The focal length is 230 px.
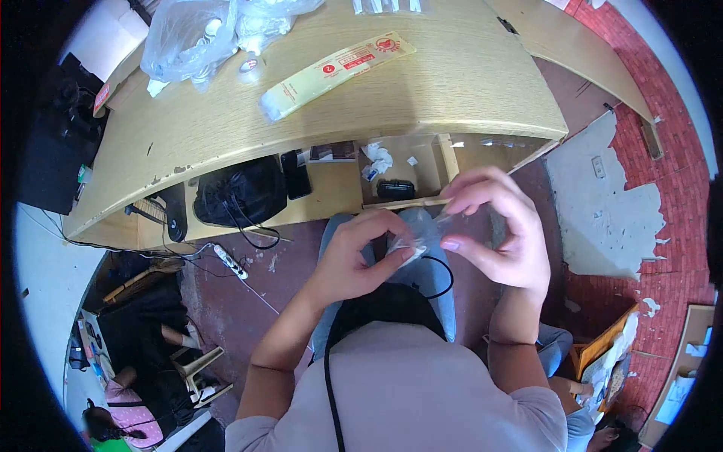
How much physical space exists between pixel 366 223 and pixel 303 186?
0.53 m

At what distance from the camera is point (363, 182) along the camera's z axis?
71.2cm

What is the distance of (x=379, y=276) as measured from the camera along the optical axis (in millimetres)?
242

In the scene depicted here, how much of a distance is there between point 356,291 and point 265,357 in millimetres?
199

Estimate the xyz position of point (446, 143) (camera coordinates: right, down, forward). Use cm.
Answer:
(26.2, -30.8, 74.0)

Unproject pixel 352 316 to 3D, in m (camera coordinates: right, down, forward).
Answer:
(-0.034, 0.155, 0.401)

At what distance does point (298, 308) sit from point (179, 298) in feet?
5.28

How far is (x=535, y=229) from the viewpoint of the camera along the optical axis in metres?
0.16

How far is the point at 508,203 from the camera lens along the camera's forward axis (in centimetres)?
15.5

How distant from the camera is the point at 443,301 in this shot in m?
0.53

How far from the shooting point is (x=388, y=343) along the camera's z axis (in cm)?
32.2

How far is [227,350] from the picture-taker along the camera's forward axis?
44.26 inches

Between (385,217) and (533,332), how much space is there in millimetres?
289

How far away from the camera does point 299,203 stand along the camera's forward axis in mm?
707

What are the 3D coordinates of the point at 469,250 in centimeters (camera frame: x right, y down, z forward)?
(8.2, 1.6, 18.2)

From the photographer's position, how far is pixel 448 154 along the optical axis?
2.390 feet
